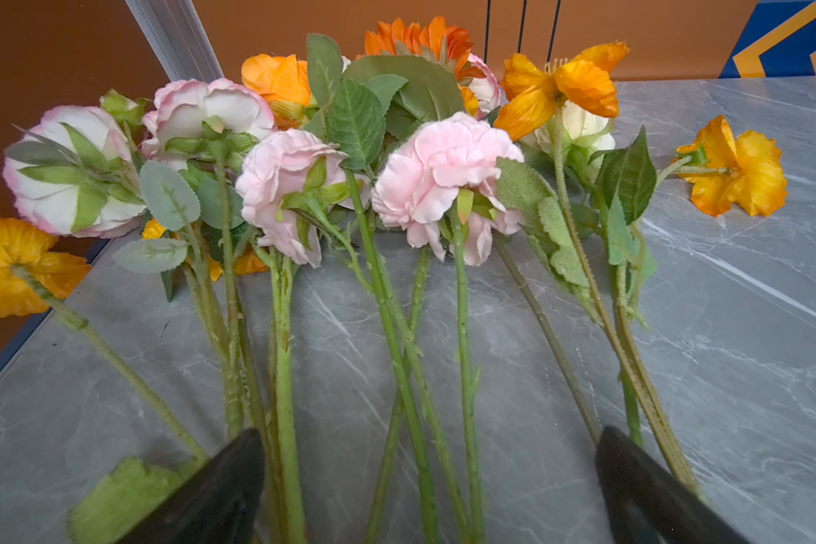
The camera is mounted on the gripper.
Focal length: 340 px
**Question:** With the camera held level facing south, which way from centre lies the yellow bloom at (754, 186), east or west?
**Answer:** west

**Question:** Moving the center of a region of interest from the knobbly green flower stem at (428, 502) over to the yellow bloom at (754, 186), is the horizontal move to the left or right?
**Answer:** right

